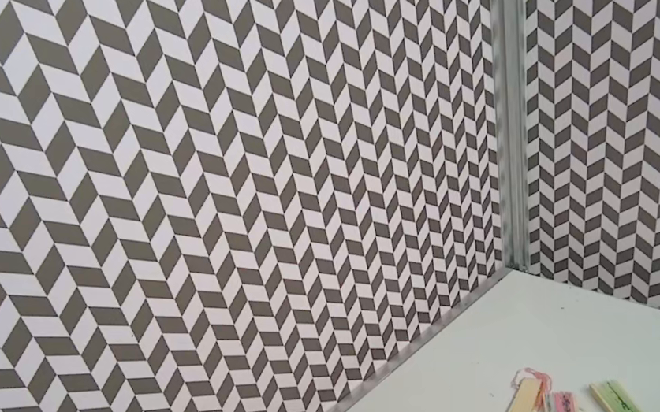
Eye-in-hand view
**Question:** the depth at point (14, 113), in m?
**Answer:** 0.411 m

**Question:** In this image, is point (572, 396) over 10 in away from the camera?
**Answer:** yes

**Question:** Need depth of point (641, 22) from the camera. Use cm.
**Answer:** 68.8 cm

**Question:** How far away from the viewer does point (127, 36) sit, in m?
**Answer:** 0.463 m

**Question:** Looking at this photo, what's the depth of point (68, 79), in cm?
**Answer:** 43.6 cm

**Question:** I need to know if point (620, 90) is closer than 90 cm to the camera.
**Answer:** yes

